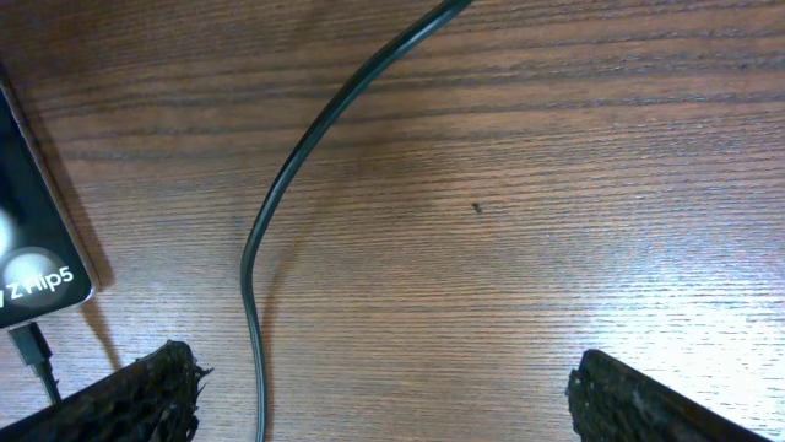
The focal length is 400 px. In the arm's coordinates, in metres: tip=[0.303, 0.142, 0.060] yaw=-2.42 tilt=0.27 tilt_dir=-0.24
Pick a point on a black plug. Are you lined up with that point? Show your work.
Black plug: at (31, 344)
Spot straight below the gripper: (417, 270)
Offset right in the image ~ -0.188 m
Offset up in the image ~ -0.047 m
Image right, in the arm's axes = (cos(yaw), sin(yaw)) = (cos(-2.42), sin(-2.42)) = (-0.751, -0.661)
Image up, in the arm's axes = (-sin(yaw), cos(yaw)) = (0.661, -0.751)
Move = offset right * image right + offset up * image up = -0.188 * (-0.751, -0.661) + (-0.047) * (0.661, -0.751) = (0.110, 0.160) m
New position = tip + move = (0.303, 0.142) + (0.110, 0.160) = (0.413, 0.302) m
Distance to move = sqrt(0.110**2 + 0.160**2) = 0.194 m
Lined up (within 0.02 m)? 0.194 >= 0.02, so no
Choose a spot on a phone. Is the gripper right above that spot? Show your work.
Phone: at (47, 275)
Spot straight below the gripper: (417, 270)
Offset right in the image ~ -0.170 m
Offset up in the image ~ -0.010 m
Image right, in the arm's axes = (cos(yaw), sin(yaw)) = (cos(-2.42), sin(-2.42)) = (-0.751, -0.661)
Image up, in the arm's axes = (-sin(yaw), cos(yaw)) = (0.661, -0.751)
Move = offset right * image right + offset up * image up = -0.170 * (-0.751, -0.661) + (-0.010) * (0.661, -0.751) = (0.121, 0.120) m
New position = tip + move = (0.303, 0.142) + (0.121, 0.120) = (0.424, 0.262) m
Distance to move = sqrt(0.121**2 + 0.120**2) = 0.170 m
Lined up (within 0.02 m)? 0.170 >= 0.02, so no
